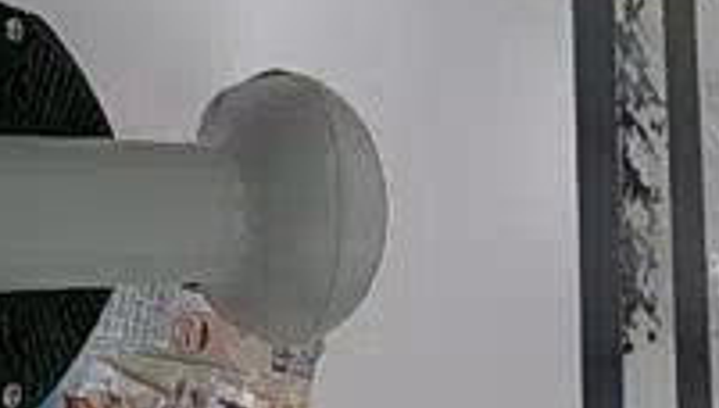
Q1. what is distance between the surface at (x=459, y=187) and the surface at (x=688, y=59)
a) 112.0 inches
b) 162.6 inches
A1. a) 112.0 inches

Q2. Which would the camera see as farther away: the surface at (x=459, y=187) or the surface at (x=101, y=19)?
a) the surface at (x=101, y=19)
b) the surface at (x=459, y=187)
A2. b) the surface at (x=459, y=187)

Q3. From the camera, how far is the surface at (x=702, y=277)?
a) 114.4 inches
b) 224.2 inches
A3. a) 114.4 inches

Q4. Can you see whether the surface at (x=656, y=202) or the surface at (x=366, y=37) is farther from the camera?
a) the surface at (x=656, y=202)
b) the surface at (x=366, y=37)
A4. a) the surface at (x=656, y=202)

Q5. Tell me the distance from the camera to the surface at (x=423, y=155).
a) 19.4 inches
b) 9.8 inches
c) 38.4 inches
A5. a) 19.4 inches

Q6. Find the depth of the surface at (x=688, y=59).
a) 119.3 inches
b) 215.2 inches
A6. a) 119.3 inches

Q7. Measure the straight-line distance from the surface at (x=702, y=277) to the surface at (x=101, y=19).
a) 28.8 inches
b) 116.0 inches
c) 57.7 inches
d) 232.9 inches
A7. b) 116.0 inches

